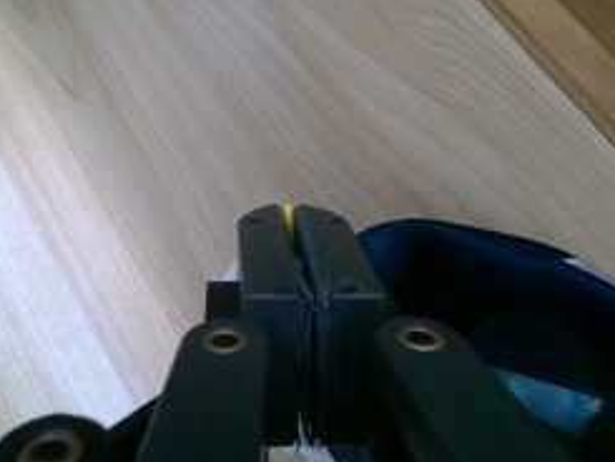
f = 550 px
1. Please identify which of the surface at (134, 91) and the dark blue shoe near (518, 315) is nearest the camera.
dark blue shoe near (518, 315)
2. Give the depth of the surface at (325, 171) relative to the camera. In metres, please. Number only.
0.23
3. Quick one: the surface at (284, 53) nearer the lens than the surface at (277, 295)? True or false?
False.
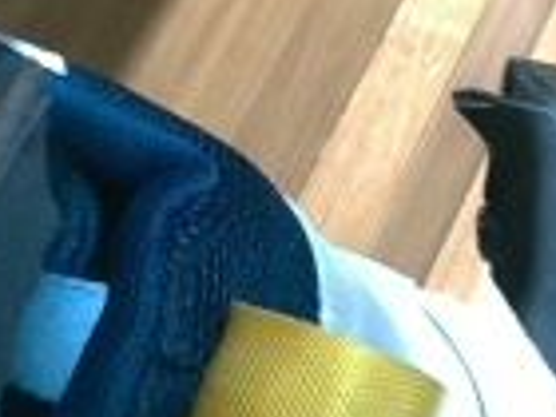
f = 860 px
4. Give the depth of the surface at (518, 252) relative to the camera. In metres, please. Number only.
0.11
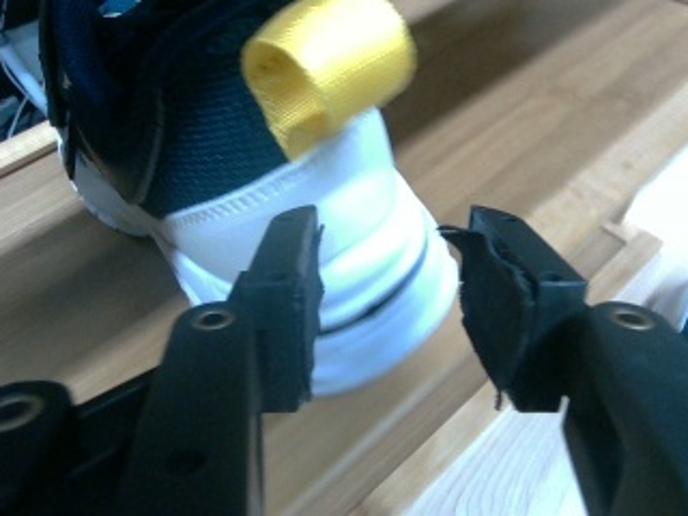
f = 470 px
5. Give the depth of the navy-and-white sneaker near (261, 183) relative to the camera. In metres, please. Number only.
0.13
